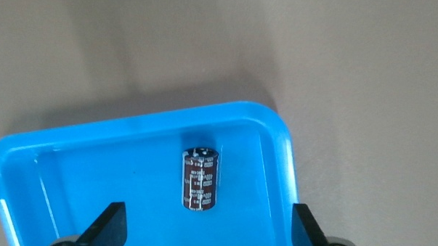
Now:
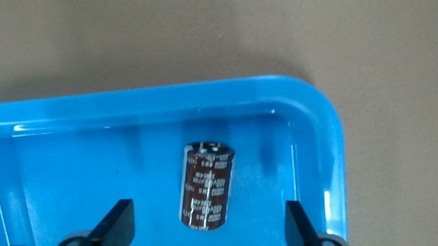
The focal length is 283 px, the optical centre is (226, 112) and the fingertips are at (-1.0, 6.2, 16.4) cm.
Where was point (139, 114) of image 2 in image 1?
[144, 132]
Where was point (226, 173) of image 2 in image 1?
[213, 169]
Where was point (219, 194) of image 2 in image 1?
[208, 185]
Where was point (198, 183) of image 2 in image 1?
[193, 178]
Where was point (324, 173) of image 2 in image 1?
[281, 168]
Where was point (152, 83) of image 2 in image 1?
[154, 107]
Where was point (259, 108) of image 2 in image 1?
[235, 123]
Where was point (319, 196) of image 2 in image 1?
[279, 184]
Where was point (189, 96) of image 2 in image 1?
[182, 119]
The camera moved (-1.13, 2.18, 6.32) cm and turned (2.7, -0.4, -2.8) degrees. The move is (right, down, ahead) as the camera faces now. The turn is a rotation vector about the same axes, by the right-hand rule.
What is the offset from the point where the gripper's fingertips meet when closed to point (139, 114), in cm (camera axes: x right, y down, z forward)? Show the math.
In image 1: (144, 132)
Lens distortion: small
Corrected for the turn = (144, 132) rotated by (-2.7, 0.4, 2.8) degrees = (145, 141)
Parallax in y = 141 − 114 = 27 px
Pixels from centre = 141 − 112 = 29 px
Depth = (focal length × move down − pixels from centre × move ahead) ÷ parallax = (283 × 2.18 − 29 × 6.32) ÷ 27 = (616.94 − 183.28) ÷ 27 = 433.66 ÷ 27 = 16.1 cm
Right of the camera = (x − centre x) × depth ÷ focal length = (139 − 226) × 16.1 ÷ 283 = -4.9 cm
Down from the camera = (y − centre y) × depth ÷ focal length = (114 − 112) × 16.1 ÷ 283 = 0.1 cm
From the fingertips = (right, down, depth) − fingertips = (-4.9, 0.1, 16.1) − (-1.0, 6.2, 16.4) = (-3.9, -6.1, -0.3) cm
Would the fingertips close on that exact spot? no
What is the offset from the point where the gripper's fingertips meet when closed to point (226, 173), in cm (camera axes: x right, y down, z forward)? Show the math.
In image 1: (213, 169)
Lens distortion: small
Corrected for the turn = (213, 169) rotated by (-2.7, 0.4, 2.8) degrees = (212, 182)
Parallax in x = 212 − 226 = -14 px
Pixels from centre = 212 − 226 = -14 px
Depth = (focal length × move right − pixels from centre × move ahead) ÷ parallax = (283 × (-1.13) − (-14) × 6.32) ÷ (-14) = (-319.79 − (-88.48)) ÷ (-14) = -231.31 ÷ (-14) = 16.5 cm
Right of the camera = (x − centre x) × depth ÷ focal length = (226 − 226) × 16.5 ÷ 283 = 0.0 cm
Down from the camera = (y − centre y) × depth ÷ focal length = (173 − 112) × 16.5 ÷ 283 = 3.6 cm
From the fingertips = (right, down, depth) − fingertips = (0.0, 3.6, 16.5) − (-1.0, 6.2, 16.4) = (1.0, -2.6, 0.1) cm
Would the fingertips close on that exact spot? no
